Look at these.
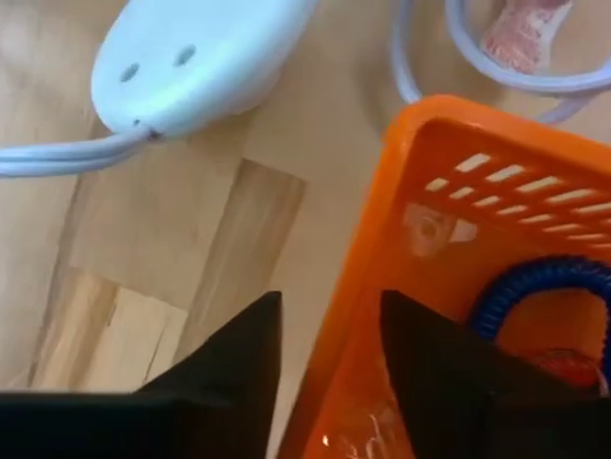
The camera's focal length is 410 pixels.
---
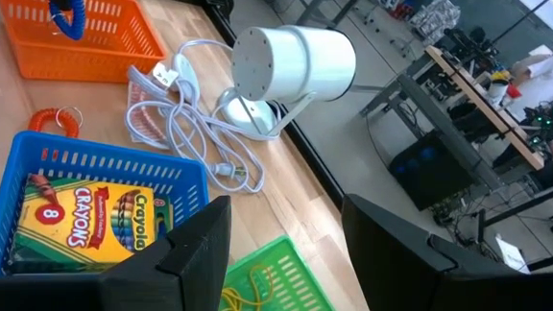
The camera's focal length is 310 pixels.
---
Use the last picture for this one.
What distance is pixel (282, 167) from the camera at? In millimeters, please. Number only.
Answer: 482
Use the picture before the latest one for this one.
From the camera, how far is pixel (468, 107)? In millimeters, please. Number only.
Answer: 71
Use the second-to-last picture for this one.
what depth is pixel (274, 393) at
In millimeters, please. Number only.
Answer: 90
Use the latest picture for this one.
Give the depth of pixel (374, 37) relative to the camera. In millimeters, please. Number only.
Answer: 5203
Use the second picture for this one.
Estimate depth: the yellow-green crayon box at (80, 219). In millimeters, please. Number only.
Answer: 233
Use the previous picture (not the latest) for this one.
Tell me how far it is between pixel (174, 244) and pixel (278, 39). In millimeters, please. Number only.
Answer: 74
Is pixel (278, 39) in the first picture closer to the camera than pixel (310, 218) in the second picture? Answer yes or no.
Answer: yes
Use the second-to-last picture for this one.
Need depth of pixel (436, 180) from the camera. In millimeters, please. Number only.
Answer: 107
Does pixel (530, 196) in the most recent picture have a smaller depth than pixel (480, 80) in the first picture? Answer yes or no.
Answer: no
